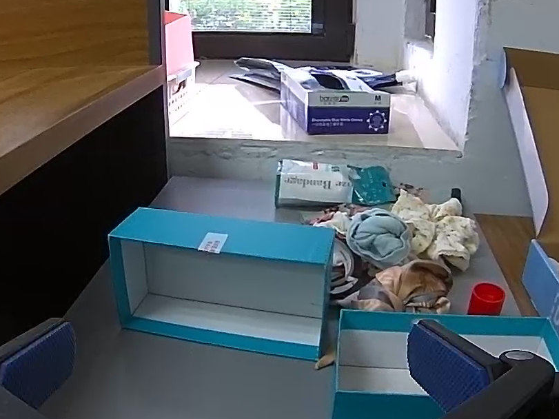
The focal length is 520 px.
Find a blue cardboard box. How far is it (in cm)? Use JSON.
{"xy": [200, 278], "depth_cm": 43.5}
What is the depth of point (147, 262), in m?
0.445
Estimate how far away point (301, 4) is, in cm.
148.2
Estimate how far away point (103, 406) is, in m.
0.329
